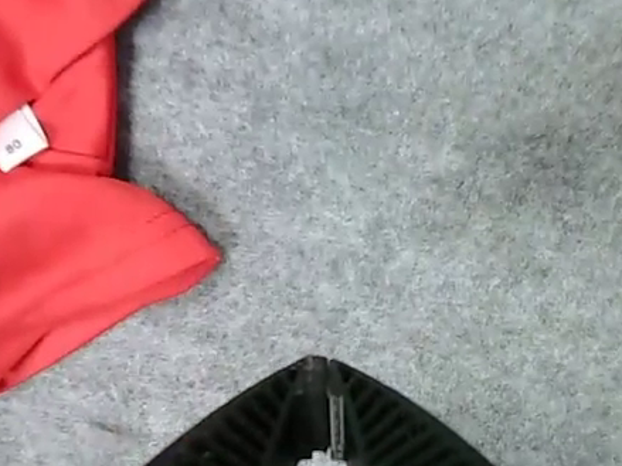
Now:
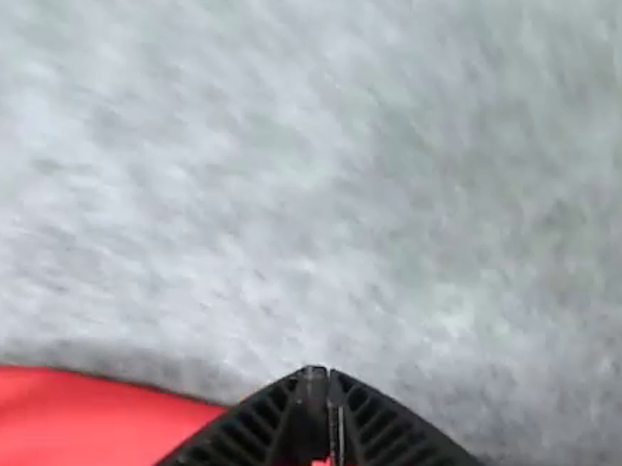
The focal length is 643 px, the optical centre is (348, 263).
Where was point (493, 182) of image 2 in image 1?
out of view
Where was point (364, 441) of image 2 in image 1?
on the gripper
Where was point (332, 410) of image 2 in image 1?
on the gripper
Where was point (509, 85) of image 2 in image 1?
out of view
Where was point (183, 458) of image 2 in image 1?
on the gripper
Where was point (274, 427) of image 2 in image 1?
on the gripper
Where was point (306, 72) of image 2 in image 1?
out of view
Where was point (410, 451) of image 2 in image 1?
on the gripper
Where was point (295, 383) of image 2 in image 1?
on the gripper
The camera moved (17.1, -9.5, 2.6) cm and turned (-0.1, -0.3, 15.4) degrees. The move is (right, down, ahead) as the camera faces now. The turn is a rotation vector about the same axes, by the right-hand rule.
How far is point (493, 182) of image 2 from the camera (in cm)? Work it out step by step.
Same point in image 1: out of view, so can't triangulate
Depth ≈ 14.8 cm
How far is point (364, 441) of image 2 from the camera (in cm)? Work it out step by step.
Same point in image 1: it moves with the camera, so can't triangulate
Depth ≈ 11.0 cm
